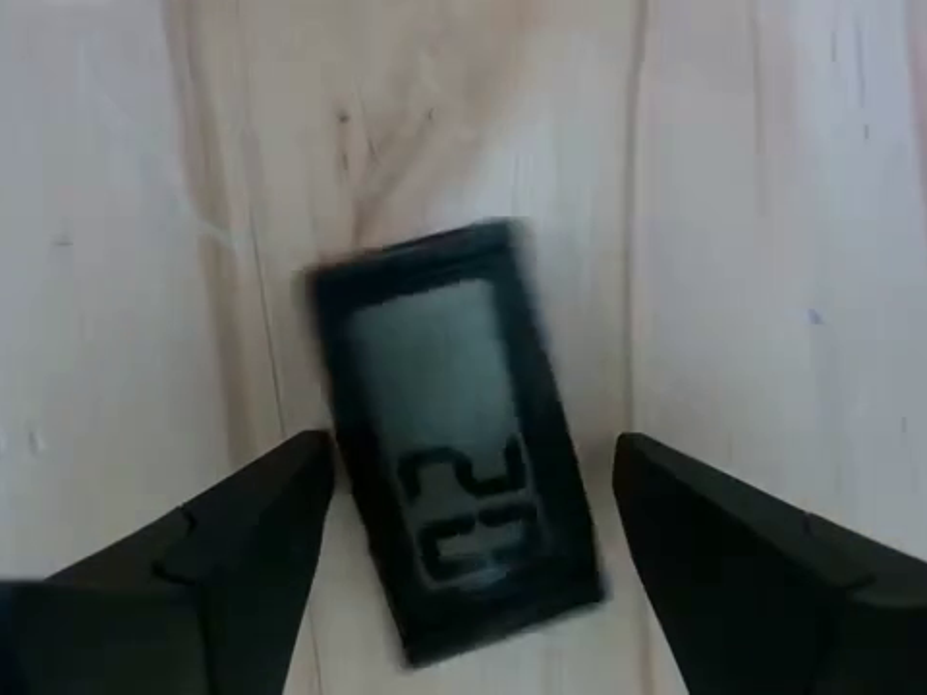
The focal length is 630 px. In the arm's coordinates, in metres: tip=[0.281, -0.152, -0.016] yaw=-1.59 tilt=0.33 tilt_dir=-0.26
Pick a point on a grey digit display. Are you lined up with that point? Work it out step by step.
Grey digit display: pixel (452, 466)
Going straight down, the gripper lands at: (475, 457)
Error right in the picture ≈ -0.006 m
Error up in the picture ≈ 0.001 m
Picture right, in the arm's axes = (cos(yaw), sin(yaw)) = (cos(-1.59), sin(-1.59)) = (-0.019, -1.000)
Picture up, in the arm's axes = (-sin(yaw), cos(yaw)) = (1.000, -0.019)
Move = error right × picture right + error up × picture up = -0.006 × (-0.019, -1.000) + 0.001 × (1.000, -0.019) = (0.001, 0.006) m
New position = tip + move = (0.281, -0.152) + (0.001, 0.006) = (0.282, -0.146) m
Distance to move = √(0.001² + 0.006²) = 0.006 m
Lined up (within 0.02 m)? 0.006 < 0.02, so yes
